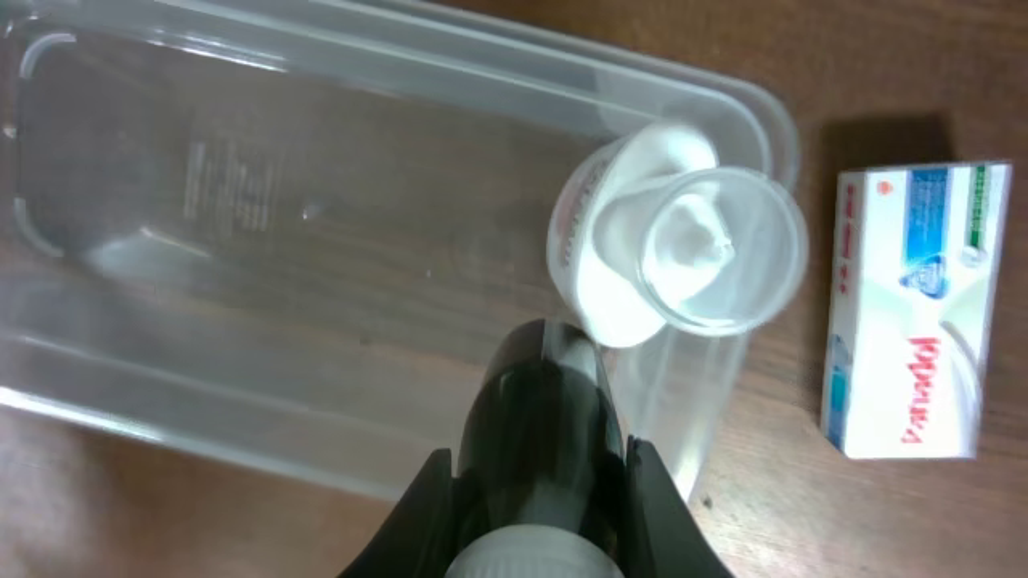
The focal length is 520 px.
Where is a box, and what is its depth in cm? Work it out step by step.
Location: (919, 214)
Opposite edges: (904, 456), (925, 166)
Apparent size = √((925 - 904)² + (456 - 166)²) = 291 px
Real size ≈ 12.0 cm
Depth = focal length × real size / apparent size = 520 × 12.0 / 291 = 21.4 cm
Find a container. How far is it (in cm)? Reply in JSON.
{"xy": [286, 162], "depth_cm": 23.7}
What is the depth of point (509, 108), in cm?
22.7
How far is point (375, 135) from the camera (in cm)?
23.3
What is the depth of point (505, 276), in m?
0.240
